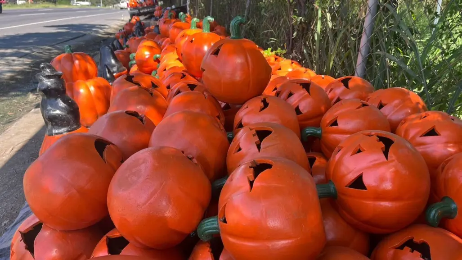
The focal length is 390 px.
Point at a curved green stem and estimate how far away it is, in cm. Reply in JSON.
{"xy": [441, 211], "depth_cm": 115.3}
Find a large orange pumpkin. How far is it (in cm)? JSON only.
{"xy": [268, 213], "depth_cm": 101.8}
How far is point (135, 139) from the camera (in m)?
1.52
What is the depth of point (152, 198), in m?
1.13
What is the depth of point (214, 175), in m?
1.47
